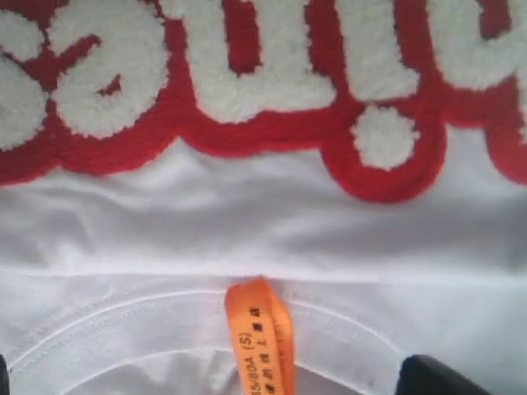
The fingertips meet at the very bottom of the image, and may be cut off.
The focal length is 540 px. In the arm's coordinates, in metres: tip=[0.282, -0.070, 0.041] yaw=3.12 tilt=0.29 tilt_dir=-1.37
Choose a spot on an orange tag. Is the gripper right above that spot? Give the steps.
Orange tag: pixel (259, 316)
Where the gripper would land: (209, 330)
Offset right in the image ≈ 0.015 m
Offset up in the image ≈ 0.007 m
Image right, in the arm's axes = (cos(yaw), sin(yaw)) = (cos(3.12), sin(3.12)) = (-1.000, 0.022)
Image up, in the arm's axes = (-sin(yaw), cos(yaw)) = (-0.022, -1.000)
Move = offset right × image right + offset up × image up = 0.015 × (-1.000, 0.022) + 0.007 × (-0.022, -1.000) = (-0.015, -0.007) m
Target = tip + move = (0.282, -0.070) + (-0.015, -0.007) = (0.267, -0.077) m
Distance to move = √((-0.015)² + (-0.007)²) = 0.017 m
Lined up (within 0.02 m)? 0.017 < 0.02, so yes
